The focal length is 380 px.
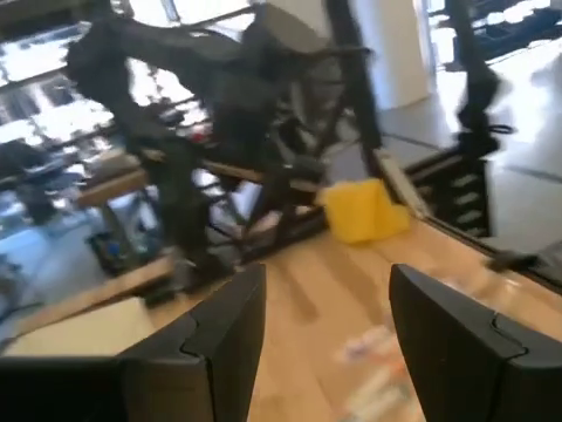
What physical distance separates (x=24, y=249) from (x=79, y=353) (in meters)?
4.144

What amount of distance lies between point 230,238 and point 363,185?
0.254 metres

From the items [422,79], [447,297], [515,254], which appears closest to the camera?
[447,297]

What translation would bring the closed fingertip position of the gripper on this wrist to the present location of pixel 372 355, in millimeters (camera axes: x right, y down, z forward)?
(86, 139, 300)

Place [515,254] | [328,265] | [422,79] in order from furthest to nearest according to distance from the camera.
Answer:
[422,79] → [328,265] → [515,254]

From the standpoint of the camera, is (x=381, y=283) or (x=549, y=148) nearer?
(x=381, y=283)

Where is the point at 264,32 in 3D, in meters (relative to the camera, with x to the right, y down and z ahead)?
(-0.015, -0.167, 0.356)

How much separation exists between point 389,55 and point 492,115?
10.867ft

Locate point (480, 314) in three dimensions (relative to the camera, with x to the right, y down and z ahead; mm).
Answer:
(39, 20, 72)

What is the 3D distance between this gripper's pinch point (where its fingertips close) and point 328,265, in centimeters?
49.6

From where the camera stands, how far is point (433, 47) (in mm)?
3713

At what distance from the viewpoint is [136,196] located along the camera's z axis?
8.855ft

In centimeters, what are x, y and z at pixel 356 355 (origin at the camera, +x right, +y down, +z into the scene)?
(8.5, 16.1, 41.6)

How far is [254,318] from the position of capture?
0.279 feet

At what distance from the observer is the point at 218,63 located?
0.392m

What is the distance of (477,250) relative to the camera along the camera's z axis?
1.660ft

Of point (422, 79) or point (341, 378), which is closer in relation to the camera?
point (341, 378)

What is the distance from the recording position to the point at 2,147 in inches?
143.58

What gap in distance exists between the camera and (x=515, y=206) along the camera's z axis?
2034mm

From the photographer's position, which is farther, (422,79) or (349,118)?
(422,79)

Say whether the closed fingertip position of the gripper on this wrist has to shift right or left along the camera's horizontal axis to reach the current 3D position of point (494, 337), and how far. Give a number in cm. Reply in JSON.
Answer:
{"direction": "right", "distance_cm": 2.1}

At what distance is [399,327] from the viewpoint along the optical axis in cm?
9.6

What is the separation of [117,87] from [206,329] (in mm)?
573

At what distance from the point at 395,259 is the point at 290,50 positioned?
1.098 ft

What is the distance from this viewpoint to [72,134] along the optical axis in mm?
3875

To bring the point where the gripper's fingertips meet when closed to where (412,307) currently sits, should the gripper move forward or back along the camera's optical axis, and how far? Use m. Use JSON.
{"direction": "back", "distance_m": 0.021}

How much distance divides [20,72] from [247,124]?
429.9cm
